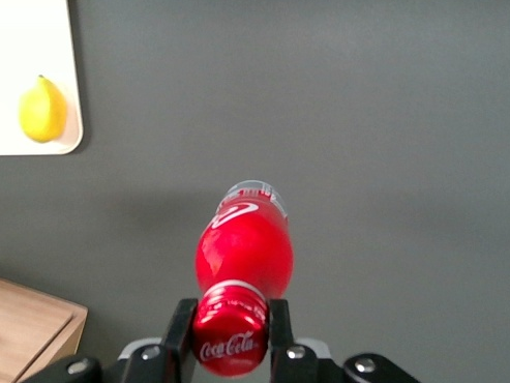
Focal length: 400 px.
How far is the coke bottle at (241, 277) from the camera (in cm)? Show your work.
Real span ≈ 4.4 cm
Edges: (197, 276), (289, 280)
Span in pixels = √((289 − 197)² + (280 − 276)²) = 92 px
Distance = focal length × real span ÷ span in pixels = 400 × 4.4 ÷ 92 = 19.1 cm
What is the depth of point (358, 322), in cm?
61.1
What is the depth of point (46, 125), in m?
0.51
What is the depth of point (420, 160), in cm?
54.6
